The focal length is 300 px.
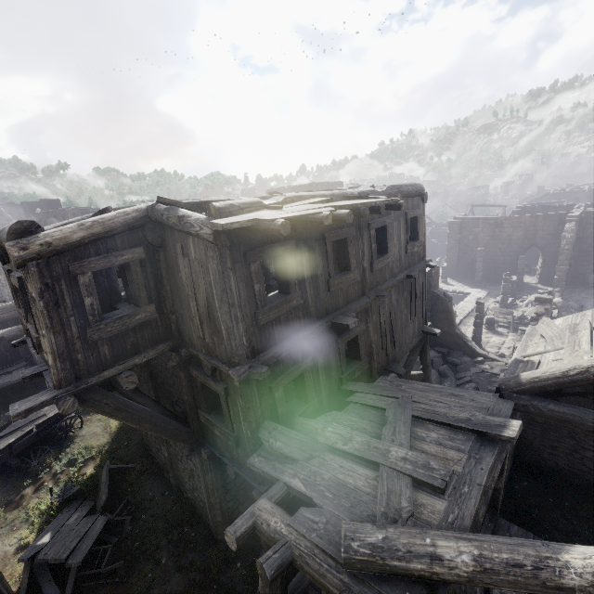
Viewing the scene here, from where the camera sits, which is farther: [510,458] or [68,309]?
[510,458]

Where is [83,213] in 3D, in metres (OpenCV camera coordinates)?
(-45.54, -17.76, 63.50)

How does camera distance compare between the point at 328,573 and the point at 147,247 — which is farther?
the point at 147,247

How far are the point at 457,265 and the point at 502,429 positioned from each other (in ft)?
111

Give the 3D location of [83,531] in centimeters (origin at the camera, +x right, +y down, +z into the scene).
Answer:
(-602, 659, 835)

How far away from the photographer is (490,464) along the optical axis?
4562 mm

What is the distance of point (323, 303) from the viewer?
7.30 metres

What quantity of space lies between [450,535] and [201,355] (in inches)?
195

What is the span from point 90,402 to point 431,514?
6120 mm

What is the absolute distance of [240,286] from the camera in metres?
5.45

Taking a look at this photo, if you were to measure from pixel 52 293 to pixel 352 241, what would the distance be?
21.4 feet

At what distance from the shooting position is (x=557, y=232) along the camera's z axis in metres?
27.9

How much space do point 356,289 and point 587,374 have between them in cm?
492

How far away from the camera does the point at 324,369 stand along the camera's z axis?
7.55 meters

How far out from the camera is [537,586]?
290cm

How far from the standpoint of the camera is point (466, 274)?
3444 centimetres

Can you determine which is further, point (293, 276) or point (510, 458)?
point (510, 458)

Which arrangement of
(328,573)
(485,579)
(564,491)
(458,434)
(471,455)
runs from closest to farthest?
(485,579)
(328,573)
(471,455)
(458,434)
(564,491)

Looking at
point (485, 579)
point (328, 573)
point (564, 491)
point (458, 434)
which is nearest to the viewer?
point (485, 579)

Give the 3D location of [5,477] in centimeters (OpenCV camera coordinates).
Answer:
(-1036, 641, 1054)

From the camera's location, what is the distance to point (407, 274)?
1036 centimetres

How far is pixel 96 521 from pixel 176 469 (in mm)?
2534

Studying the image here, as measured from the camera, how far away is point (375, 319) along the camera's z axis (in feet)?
30.2
